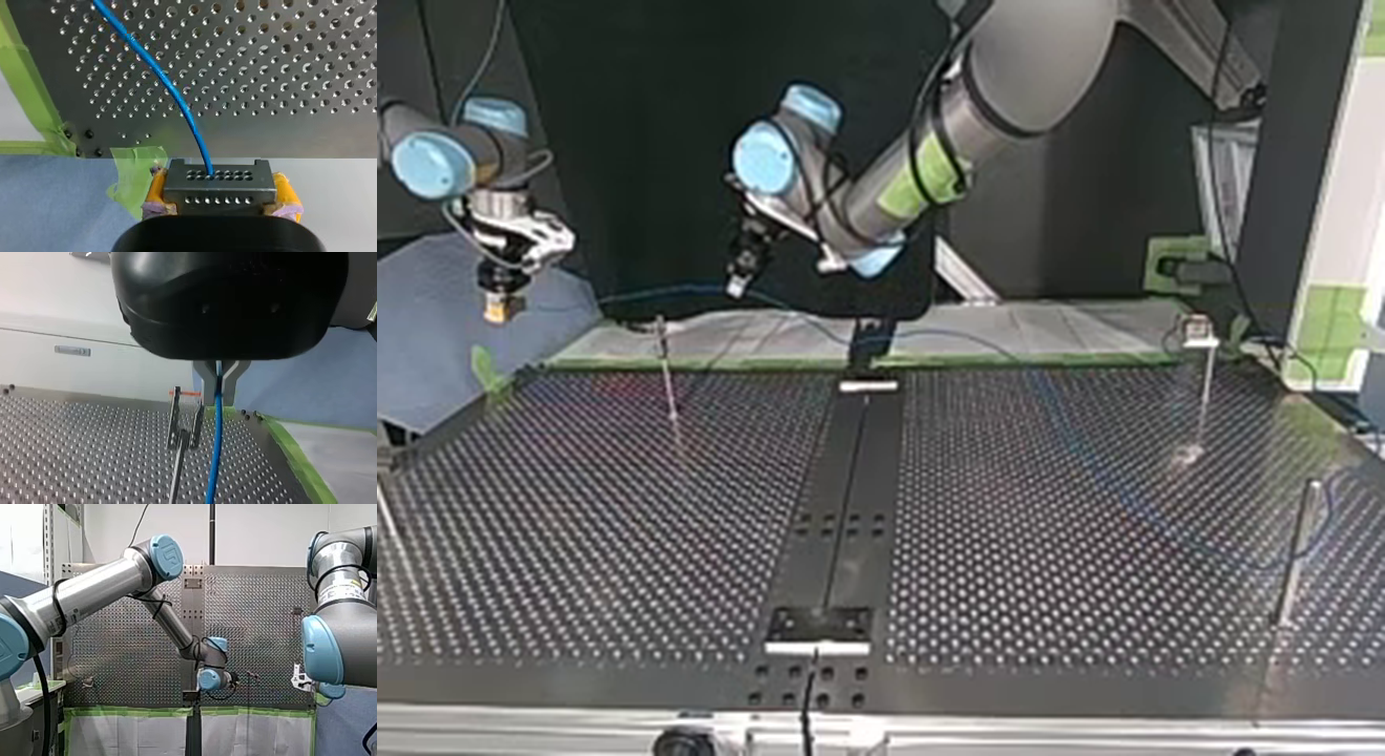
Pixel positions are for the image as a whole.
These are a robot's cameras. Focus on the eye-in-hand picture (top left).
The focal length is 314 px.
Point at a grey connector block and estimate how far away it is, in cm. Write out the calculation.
Position in the image: (218, 183)
Opposite edges: (164, 186), (274, 187)
Apparent size = √((274 − 164)² + (187 − 186)²) = 110 px
True size ≈ 4.4 cm
Depth = focal length × true size / apparent size = 314 × 4.4 / 110 = 12.6 cm
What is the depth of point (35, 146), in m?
0.424
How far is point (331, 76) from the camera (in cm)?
30.1
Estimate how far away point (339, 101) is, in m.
0.316
